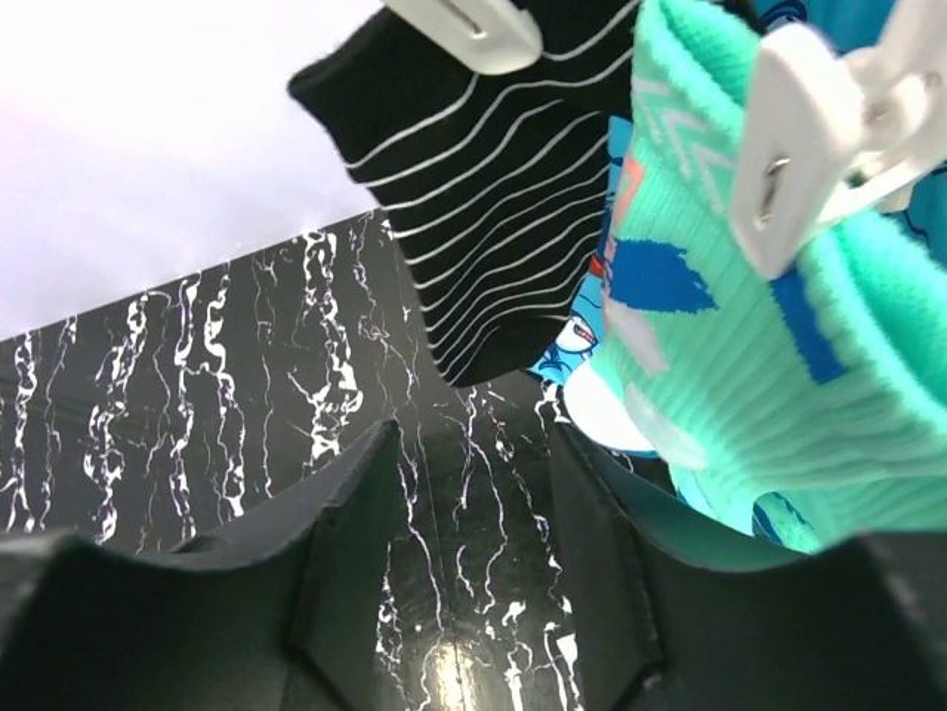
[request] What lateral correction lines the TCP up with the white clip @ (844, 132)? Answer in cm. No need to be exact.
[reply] right by 4 centimeters
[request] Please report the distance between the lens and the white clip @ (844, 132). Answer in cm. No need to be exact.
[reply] 7 centimeters
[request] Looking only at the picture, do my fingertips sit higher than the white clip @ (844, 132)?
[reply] no
